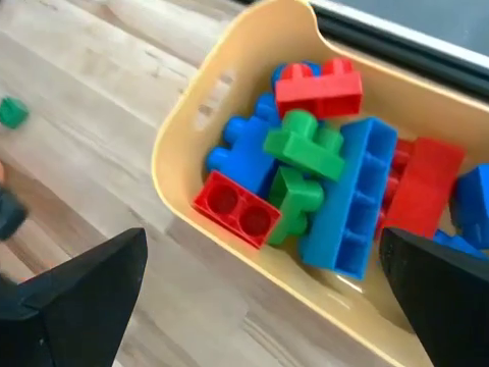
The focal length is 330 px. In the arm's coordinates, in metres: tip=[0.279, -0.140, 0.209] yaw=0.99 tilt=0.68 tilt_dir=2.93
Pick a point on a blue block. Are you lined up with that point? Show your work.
Blue block: at (336, 244)
Going straight down, the gripper lands at: (308, 261)
Error right in the picture ≈ 0.023 m
Error up in the picture ≈ 0.012 m
Picture right, in the arm's axes = (cos(yaw), sin(yaw)) = (cos(0.99), sin(0.99)) = (0.549, 0.836)
Picture up, in the arm's axes = (-sin(yaw), cos(yaw)) = (-0.836, 0.549)
Move = error right × picture right + error up × picture up = 0.023 × (0.549, 0.836) + 0.012 × (-0.836, 0.549) = (0.003, 0.026) m
Goal = tip + move = (0.279, -0.140) + (0.003, 0.026) = (0.282, -0.114) m
Distance to move = √(0.003² + 0.026²) = 0.026 m
Lined up (within 0.02 m)? 0.026 ≥ 0.02, so no
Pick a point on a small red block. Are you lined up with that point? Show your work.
Small red block: at (227, 204)
Going straight down, the gripper lands at: (308, 261)
Error right in the picture ≈ -0.059 m
Error up in the picture ≈ 0.045 m
Picture right, in the arm's axes = (cos(yaw), sin(yaw)) = (cos(0.99), sin(0.99)) = (0.549, 0.836)
Picture up, in the arm's axes = (-sin(yaw), cos(yaw)) = (-0.836, 0.549)
Move = error right × picture right + error up × picture up = -0.059 × (0.549, 0.836) + 0.045 × (-0.836, 0.549) = (-0.070, -0.025) m
Goal = tip + move = (0.279, -0.140) + (-0.070, -0.025) = (0.209, -0.165) m
Distance to move = √((-0.070)² + (-0.025)²) = 0.074 m
Lined up (within 0.02 m)? 0.074 ≥ 0.02, so no
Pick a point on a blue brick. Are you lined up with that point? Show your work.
Blue brick: at (241, 162)
Going straight down, the gripper lands at: (308, 261)
Error right in the picture ≈ -0.049 m
Error up in the picture ≈ 0.080 m
Picture right, in the arm's axes = (cos(yaw), sin(yaw)) = (cos(0.99), sin(0.99)) = (0.549, 0.836)
Picture up, in the arm's axes = (-sin(yaw), cos(yaw)) = (-0.836, 0.549)
Move = error right × picture right + error up × picture up = -0.049 × (0.549, 0.836) + 0.080 × (-0.836, 0.549) = (-0.094, 0.003) m
Goal = tip + move = (0.279, -0.140) + (-0.094, 0.003) = (0.185, -0.137) m
Distance to move = √((-0.094)² + 0.003²) = 0.094 m
Lined up (within 0.02 m)? 0.094 ≥ 0.02, so no
